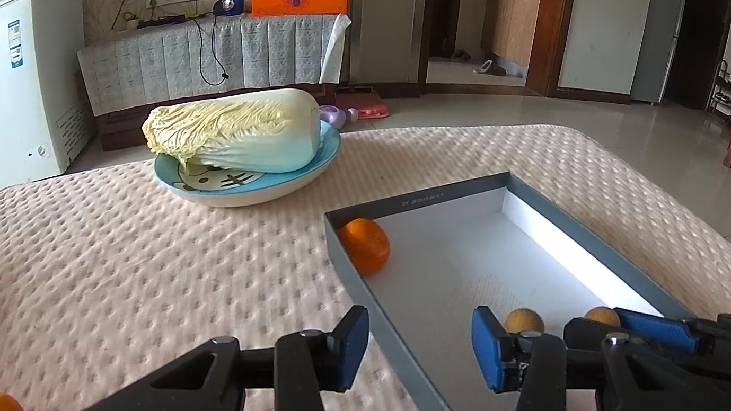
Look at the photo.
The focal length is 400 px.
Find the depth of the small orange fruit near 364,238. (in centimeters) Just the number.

26

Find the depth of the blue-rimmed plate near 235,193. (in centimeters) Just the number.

30

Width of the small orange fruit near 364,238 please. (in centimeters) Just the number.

3

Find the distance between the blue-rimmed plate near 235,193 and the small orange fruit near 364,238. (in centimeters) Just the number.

12

